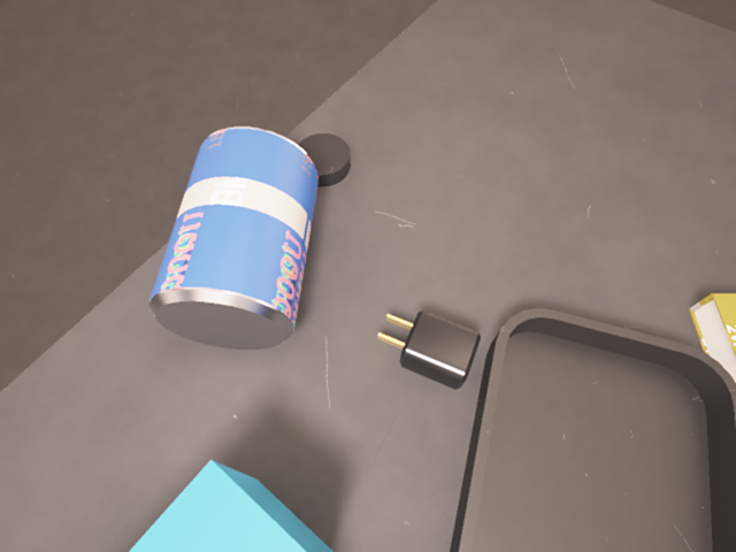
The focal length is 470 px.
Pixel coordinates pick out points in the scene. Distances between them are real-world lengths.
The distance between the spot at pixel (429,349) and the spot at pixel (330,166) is 15.2cm.
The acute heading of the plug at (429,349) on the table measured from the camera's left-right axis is 24 deg.
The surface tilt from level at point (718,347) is 90 deg.
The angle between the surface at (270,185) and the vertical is 59 deg.
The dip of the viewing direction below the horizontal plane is 62 deg.
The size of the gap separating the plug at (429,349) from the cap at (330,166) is 11.4cm.
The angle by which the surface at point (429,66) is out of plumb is 90 deg.
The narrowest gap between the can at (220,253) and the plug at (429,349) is 4.7cm.
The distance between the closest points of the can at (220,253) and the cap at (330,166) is 1.7cm.
